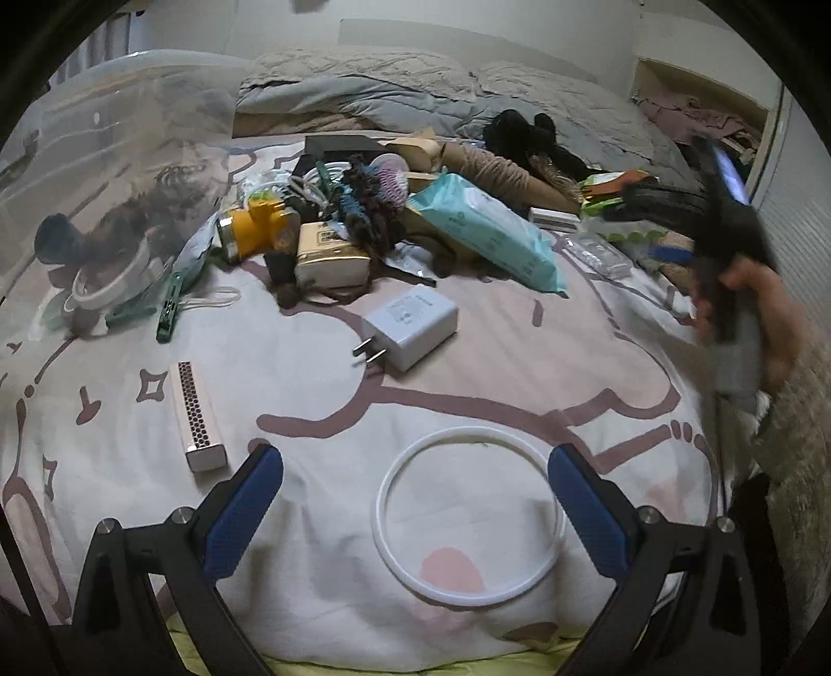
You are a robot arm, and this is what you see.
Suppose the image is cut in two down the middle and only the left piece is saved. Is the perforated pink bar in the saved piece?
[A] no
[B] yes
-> [B] yes
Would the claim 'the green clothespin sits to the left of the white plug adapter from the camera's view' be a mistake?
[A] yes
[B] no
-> [B] no
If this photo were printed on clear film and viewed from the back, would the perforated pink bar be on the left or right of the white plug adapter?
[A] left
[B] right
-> [B] right
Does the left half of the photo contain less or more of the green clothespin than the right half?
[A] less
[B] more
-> [B] more
